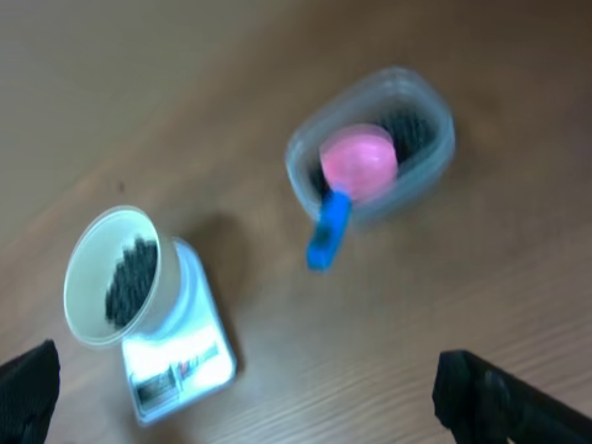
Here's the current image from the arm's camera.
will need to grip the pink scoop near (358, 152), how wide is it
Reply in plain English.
The width across the pink scoop near (358, 152) works out to 0.074 meters.
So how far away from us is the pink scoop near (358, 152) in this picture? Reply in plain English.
The z-distance from the camera to the pink scoop near (358, 152) is 0.428 meters.
